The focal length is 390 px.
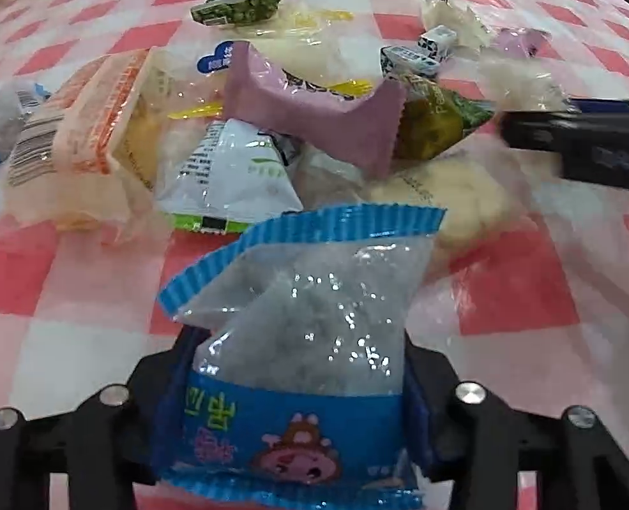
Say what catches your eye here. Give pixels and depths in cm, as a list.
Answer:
- orange-striped pack (84, 128): 11.7 cm
- purple packet (314, 109): 14.5 cm

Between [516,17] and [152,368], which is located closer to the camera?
[152,368]

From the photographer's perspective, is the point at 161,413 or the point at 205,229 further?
the point at 205,229

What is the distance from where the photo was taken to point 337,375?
0.089 metres

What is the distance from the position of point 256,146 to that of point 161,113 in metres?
0.056

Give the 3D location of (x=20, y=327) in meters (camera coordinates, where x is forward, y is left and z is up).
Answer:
(0.129, 0.121, -0.033)

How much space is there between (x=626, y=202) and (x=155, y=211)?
0.238 metres

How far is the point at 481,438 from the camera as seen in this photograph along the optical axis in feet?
0.217

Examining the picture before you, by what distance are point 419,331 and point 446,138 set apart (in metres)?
0.081

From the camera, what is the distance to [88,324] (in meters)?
0.132

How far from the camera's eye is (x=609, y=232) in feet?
0.514

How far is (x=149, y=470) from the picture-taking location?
2.50 inches

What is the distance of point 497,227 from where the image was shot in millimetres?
145

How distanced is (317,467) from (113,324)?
0.304 feet

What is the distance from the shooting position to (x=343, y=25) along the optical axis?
0.894 feet

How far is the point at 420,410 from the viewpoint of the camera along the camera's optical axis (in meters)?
0.079

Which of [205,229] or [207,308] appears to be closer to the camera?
[207,308]

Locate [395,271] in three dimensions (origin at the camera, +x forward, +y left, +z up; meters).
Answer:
(0.101, -0.021, -0.004)
